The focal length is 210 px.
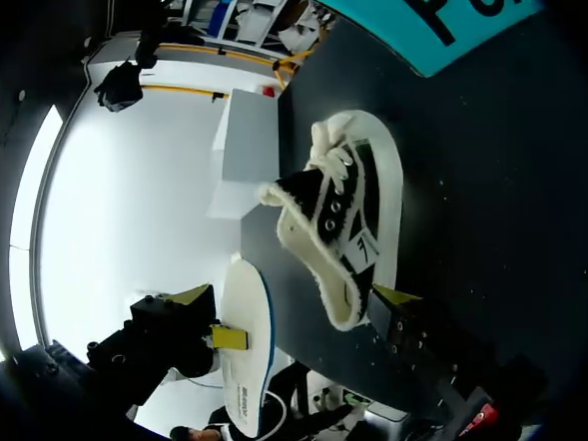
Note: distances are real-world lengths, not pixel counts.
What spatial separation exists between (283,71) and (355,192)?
218.9cm

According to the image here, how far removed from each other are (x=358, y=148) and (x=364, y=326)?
0.216 metres

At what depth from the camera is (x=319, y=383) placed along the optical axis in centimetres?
142.3

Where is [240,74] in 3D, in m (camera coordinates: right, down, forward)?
(-0.552, -1.500, 1.737)

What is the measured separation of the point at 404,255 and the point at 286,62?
2.269m

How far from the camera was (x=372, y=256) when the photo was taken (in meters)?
0.189

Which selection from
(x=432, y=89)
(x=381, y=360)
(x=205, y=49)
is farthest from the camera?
(x=205, y=49)

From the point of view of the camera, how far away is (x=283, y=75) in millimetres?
1820

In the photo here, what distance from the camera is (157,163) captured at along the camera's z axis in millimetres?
1392

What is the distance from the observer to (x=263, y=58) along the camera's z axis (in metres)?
1.794

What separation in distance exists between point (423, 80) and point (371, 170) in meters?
0.131

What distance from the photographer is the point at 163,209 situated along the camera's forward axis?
1.368 metres

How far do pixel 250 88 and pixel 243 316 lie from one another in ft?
7.800

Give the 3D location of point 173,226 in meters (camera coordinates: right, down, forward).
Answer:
(-0.896, 0.053, 1.383)

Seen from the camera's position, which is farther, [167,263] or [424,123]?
[167,263]

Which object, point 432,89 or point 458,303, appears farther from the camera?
point 432,89

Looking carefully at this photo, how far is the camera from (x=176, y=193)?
1436mm

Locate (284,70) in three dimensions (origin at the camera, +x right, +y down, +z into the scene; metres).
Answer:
(-0.096, -1.519, 1.741)

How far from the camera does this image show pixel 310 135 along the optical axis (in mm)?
384

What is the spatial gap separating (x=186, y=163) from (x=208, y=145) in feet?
0.848

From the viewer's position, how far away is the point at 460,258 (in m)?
0.143

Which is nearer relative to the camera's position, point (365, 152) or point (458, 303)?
point (458, 303)

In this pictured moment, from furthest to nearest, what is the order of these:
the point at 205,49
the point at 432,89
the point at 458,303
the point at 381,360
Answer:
1. the point at 205,49
2. the point at 381,360
3. the point at 432,89
4. the point at 458,303
